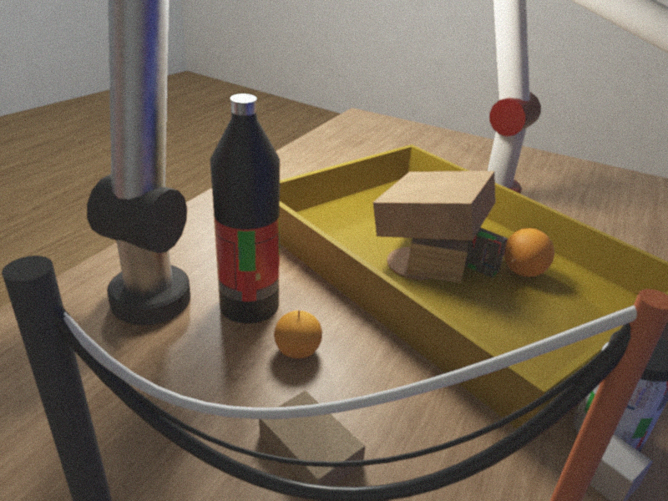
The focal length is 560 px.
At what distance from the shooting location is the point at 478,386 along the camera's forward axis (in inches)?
27.47

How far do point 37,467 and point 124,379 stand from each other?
0.30 m

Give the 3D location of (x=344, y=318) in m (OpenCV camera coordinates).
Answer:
(0.015, 0.100, 0.825)

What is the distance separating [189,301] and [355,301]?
0.25 metres

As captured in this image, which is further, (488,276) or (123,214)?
(488,276)

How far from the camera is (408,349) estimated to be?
0.78 m

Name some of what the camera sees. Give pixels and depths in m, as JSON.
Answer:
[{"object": "block", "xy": [437, 259], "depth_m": 0.893}, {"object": "box", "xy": [312, 442], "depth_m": 0.599}]

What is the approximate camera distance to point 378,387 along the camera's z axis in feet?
2.34

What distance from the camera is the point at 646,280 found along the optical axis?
35.21 inches

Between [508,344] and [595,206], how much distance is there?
1.796 feet

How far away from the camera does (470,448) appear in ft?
2.10

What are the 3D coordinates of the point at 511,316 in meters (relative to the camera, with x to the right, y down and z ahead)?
(0.267, 0.099, 0.848)

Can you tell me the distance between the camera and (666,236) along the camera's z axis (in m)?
1.09

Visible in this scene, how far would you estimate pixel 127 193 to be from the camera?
0.71 metres

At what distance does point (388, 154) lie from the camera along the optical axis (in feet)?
3.86

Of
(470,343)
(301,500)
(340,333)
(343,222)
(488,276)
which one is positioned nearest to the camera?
(301,500)

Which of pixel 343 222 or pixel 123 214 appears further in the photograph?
pixel 343 222
